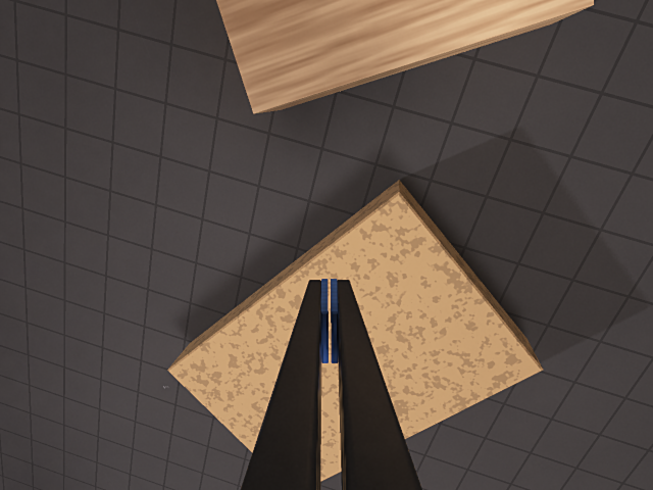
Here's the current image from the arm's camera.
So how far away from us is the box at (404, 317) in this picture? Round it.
Approx. 17 cm.
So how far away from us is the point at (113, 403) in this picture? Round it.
Approx. 26 cm.
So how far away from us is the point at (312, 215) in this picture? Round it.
Approx. 19 cm.
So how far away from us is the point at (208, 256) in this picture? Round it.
Approx. 21 cm.
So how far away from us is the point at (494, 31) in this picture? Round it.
Approx. 12 cm.
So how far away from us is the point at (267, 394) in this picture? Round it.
Approx. 20 cm.
